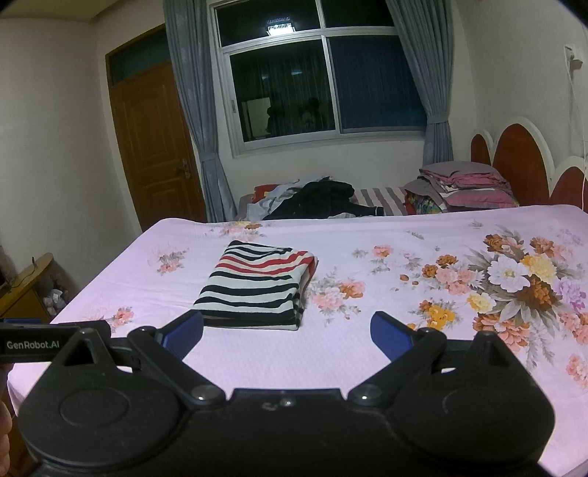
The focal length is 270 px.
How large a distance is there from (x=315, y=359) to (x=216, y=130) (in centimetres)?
210.2

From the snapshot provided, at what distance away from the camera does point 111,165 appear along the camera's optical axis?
7.272 ft

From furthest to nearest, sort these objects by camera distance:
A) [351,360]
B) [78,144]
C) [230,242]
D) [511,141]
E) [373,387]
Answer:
[78,144]
[511,141]
[230,242]
[351,360]
[373,387]

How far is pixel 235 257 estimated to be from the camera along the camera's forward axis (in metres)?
0.672

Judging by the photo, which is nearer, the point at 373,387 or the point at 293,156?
the point at 373,387

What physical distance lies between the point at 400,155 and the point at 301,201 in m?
1.034

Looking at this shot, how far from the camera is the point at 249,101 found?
202.6 cm

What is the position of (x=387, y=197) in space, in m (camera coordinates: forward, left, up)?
(1.846, -0.714, 0.375)

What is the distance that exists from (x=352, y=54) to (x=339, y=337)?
7.124 feet

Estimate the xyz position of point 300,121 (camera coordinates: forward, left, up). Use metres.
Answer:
(2.055, -0.100, 1.048)

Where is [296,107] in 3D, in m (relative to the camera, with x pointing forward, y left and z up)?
(2.008, -0.064, 1.157)

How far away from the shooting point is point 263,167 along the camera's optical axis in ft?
7.143

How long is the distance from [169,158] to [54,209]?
3.741 ft

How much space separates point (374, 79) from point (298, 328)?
2.104m

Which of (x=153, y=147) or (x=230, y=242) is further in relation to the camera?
(x=153, y=147)

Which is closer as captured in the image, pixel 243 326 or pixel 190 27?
pixel 243 326

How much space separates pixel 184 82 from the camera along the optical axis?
1.759 m

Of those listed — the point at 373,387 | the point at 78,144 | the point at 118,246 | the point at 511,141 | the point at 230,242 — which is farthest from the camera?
the point at 118,246

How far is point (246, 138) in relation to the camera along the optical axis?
216.5 centimetres

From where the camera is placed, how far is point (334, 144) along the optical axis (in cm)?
202.7

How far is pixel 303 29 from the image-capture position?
1663mm

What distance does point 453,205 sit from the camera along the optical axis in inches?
43.96

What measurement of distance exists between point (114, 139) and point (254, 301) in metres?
2.607
